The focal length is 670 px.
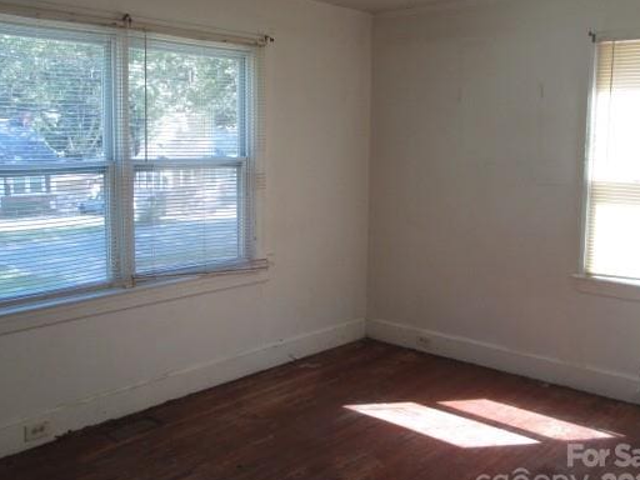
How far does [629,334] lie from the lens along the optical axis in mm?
4130

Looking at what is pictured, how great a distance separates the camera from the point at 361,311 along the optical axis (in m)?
5.39

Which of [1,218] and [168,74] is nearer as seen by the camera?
[1,218]

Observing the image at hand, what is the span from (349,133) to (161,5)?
1823 millimetres

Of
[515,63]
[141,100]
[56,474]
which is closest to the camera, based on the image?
[56,474]

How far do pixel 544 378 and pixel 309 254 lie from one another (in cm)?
179

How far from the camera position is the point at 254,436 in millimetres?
3574

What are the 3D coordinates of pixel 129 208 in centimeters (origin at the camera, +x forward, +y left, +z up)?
(370, 107, 18)

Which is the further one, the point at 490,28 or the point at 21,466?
the point at 490,28

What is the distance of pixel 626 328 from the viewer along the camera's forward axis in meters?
4.13

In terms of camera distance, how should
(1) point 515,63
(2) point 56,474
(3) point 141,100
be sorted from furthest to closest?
(1) point 515,63 → (3) point 141,100 → (2) point 56,474

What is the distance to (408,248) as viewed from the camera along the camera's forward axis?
5.10 meters

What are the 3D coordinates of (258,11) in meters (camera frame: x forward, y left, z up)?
(4.24, 0.40, 1.47)

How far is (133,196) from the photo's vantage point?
3.72 meters

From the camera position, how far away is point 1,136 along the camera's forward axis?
3134 millimetres

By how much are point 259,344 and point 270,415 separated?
78cm

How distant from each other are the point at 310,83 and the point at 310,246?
117 cm

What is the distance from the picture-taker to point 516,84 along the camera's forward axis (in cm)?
442

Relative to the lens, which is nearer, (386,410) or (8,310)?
(8,310)

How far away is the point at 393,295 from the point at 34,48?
315 cm

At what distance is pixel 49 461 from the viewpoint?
10.6 ft

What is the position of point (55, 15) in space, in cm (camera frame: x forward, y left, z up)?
(324, 131, 112)

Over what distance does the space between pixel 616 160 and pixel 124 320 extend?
10.0 ft
